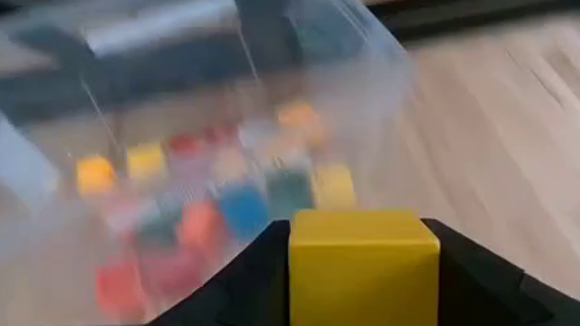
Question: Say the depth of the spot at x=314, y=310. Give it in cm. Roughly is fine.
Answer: 9 cm

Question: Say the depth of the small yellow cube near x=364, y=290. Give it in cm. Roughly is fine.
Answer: 9 cm

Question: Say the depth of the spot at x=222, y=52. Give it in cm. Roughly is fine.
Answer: 43 cm

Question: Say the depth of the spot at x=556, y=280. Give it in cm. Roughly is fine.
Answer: 29 cm

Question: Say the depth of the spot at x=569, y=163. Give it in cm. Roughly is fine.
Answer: 35 cm

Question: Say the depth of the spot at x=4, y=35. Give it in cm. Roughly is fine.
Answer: 31 cm

